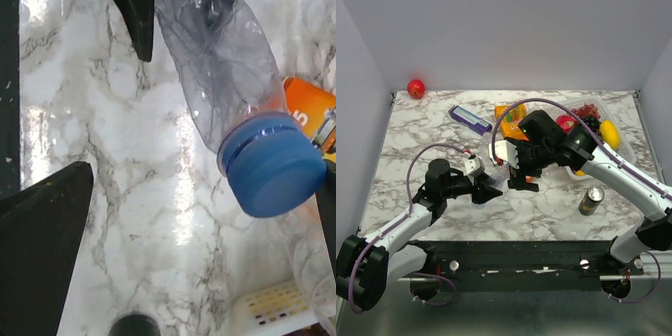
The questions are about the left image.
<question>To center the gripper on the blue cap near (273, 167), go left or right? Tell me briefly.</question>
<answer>Right, no doubt.</answer>
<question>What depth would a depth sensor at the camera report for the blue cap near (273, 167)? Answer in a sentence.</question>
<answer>The depth is 117 millimeters.</answer>
